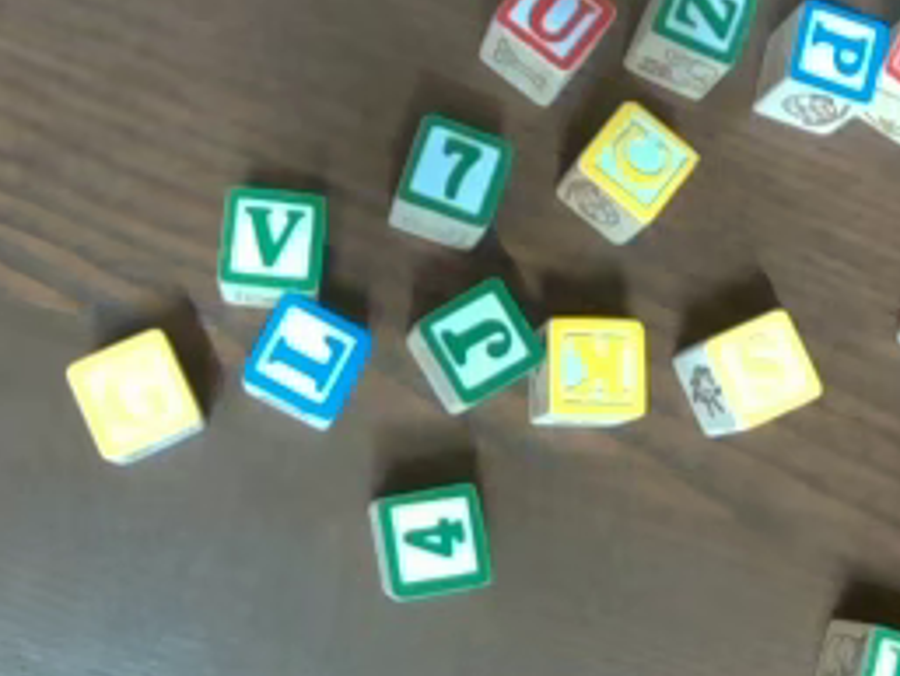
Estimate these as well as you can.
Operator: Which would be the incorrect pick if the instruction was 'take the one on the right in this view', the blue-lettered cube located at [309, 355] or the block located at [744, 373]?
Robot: the blue-lettered cube
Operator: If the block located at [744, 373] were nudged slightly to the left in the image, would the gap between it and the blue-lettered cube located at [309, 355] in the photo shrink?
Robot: yes
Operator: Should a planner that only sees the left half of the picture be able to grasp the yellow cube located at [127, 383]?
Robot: yes
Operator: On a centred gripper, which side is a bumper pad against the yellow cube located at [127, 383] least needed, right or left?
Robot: right
